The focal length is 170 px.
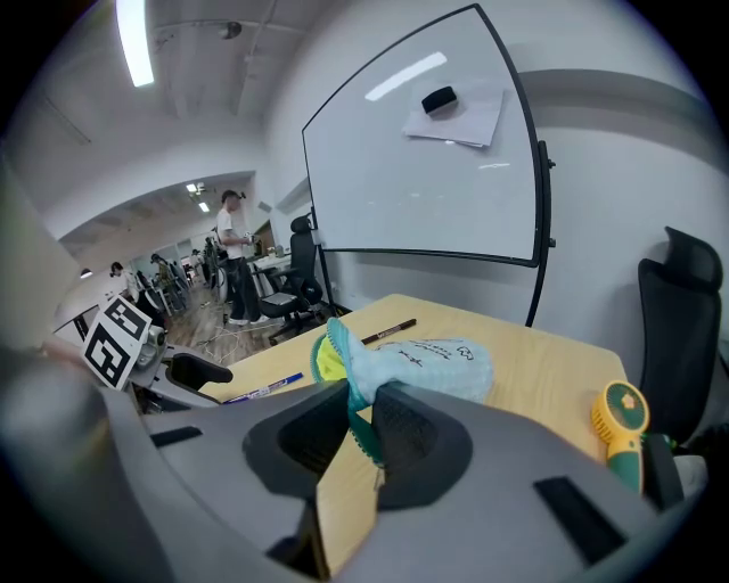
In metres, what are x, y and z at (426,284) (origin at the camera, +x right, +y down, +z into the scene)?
(0.368, -0.069, 0.971)

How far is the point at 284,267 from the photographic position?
1.812 meters

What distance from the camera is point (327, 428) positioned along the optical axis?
0.255 ft

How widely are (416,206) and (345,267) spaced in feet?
3.450

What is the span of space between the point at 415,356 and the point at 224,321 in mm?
3133

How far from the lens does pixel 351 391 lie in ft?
0.318

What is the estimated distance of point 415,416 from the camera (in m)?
0.065

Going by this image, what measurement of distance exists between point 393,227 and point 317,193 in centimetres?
64.5

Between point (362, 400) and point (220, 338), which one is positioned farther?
point (220, 338)

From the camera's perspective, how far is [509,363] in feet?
0.693

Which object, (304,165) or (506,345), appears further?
(304,165)

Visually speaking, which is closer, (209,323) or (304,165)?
(304,165)

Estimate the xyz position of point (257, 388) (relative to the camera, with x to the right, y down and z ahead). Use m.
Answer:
(-0.175, 0.154, 0.239)

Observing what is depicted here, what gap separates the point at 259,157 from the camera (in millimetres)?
1902

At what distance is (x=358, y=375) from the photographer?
0.098 m

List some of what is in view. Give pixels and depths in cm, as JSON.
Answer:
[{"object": "pale-blue fabric pouch", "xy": [428, 366], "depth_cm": 10.1}]

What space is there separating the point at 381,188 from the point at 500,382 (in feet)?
2.372

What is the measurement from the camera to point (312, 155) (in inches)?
34.62
